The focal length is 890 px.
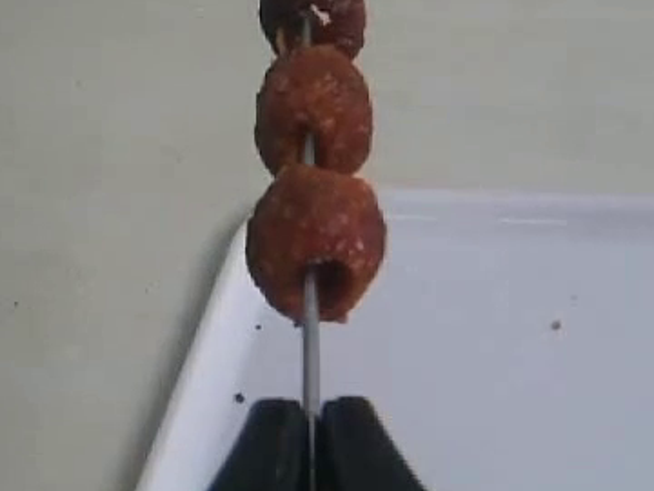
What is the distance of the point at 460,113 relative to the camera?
38.7 cm

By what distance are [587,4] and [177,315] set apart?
23.4 cm

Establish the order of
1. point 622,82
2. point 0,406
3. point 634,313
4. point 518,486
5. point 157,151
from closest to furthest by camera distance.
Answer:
point 518,486
point 634,313
point 0,406
point 622,82
point 157,151

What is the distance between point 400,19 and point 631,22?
0.352 feet

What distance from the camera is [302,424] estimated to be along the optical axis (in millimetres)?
107

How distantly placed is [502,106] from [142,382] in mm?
188

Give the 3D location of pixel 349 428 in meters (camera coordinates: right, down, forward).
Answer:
(0.003, 0.021, 0.106)

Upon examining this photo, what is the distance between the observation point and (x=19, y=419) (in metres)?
0.337

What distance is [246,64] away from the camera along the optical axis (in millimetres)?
445

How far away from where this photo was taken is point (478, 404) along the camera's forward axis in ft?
0.971

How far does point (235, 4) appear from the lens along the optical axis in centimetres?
48.1

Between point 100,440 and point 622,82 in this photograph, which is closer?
point 100,440

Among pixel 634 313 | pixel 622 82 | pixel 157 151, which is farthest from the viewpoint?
pixel 157 151

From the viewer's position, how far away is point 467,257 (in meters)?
0.334

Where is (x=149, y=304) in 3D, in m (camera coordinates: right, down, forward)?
(-0.071, 0.024, 0.358)

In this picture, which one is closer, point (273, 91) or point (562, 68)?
point (273, 91)

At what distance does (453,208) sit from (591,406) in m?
0.094

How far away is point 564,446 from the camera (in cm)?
28.1

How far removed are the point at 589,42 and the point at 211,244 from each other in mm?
188

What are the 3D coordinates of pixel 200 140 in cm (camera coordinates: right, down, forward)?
(-5.9, -4.9, 41.5)

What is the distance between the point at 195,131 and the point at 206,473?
0.578ft

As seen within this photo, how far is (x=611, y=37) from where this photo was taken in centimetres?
39.5

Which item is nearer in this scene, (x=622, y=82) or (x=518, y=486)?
(x=518, y=486)
